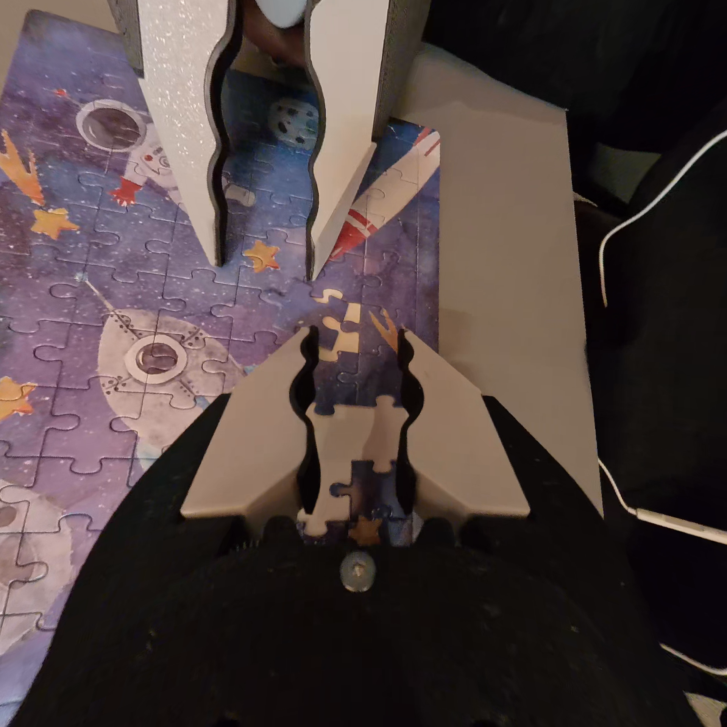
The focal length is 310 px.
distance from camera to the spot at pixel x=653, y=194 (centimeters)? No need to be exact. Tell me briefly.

18 cm, roughly.

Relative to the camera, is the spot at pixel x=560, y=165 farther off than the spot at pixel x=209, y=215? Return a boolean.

true

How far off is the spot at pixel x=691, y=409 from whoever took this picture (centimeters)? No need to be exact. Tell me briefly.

Depth: 16 cm.

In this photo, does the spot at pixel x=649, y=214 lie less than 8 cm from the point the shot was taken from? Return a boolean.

false

